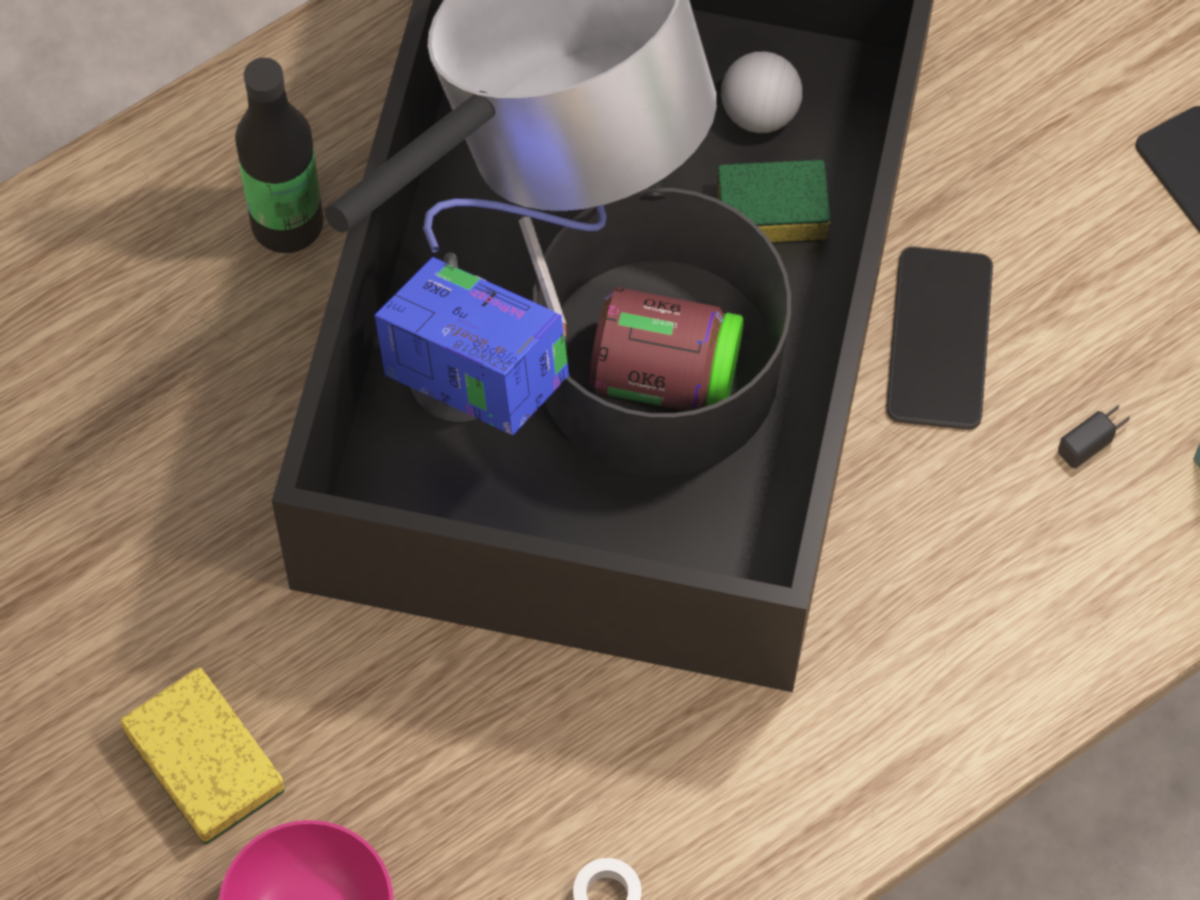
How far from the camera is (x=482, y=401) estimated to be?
251.2cm

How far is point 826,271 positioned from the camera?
2732 millimetres

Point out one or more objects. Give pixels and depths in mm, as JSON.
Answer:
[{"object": "pot", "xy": [567, 127], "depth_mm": 2483}]

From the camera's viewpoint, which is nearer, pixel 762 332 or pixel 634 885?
pixel 634 885

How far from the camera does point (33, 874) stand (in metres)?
2.516

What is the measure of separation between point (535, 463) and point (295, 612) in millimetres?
225

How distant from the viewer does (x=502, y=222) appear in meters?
2.749

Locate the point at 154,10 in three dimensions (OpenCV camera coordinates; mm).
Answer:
(-475, -468, 3570)

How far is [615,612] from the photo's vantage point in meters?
2.512

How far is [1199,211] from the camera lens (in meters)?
2.752

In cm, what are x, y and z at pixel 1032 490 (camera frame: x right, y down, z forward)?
(34.3, 3.2, 265.4)

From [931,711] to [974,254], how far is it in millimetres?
397

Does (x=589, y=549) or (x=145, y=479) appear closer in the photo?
(x=589, y=549)

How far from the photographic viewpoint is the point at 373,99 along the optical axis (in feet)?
9.190

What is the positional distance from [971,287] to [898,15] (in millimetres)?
241

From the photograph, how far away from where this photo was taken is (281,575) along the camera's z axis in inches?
103.13

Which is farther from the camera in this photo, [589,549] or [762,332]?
[762,332]

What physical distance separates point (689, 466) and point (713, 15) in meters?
0.427
